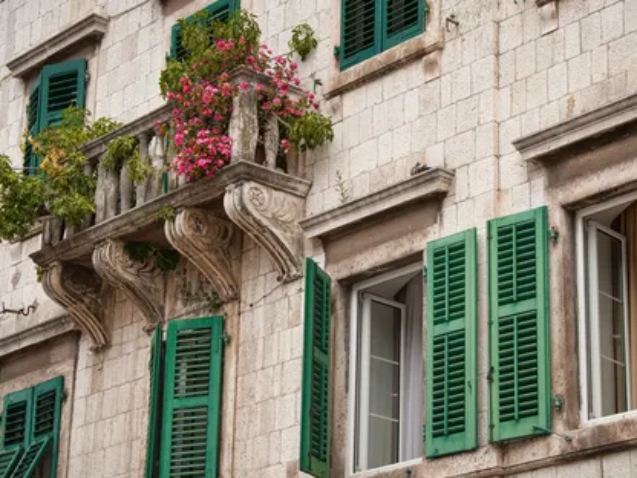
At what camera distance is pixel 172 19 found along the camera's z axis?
2150cm

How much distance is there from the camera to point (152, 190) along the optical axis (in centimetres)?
1934

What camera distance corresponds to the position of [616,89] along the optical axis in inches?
623

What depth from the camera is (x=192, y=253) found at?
1887 centimetres

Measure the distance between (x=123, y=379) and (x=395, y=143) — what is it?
438 centimetres

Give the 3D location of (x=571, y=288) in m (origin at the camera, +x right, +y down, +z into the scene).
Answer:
(2.12, 0.42, 15.69)

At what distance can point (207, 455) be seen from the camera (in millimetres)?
18383

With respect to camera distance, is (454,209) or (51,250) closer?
(454,209)

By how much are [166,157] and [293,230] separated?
176 cm

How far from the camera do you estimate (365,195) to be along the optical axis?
17.7m

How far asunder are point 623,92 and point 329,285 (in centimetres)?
363

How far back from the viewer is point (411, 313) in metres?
17.8

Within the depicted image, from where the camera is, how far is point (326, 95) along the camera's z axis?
18852mm

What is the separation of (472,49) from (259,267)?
10.6 feet

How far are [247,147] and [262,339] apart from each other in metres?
1.89

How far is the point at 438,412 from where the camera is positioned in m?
16.3

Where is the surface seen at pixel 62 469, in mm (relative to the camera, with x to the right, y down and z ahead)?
(-2806, 2521, 20637)

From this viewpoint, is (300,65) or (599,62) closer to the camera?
(599,62)

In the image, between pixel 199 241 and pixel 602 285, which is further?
pixel 199 241

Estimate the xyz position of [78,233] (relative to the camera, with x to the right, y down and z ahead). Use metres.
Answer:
(-2.56, -0.06, 20.14)

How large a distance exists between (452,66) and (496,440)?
379 centimetres
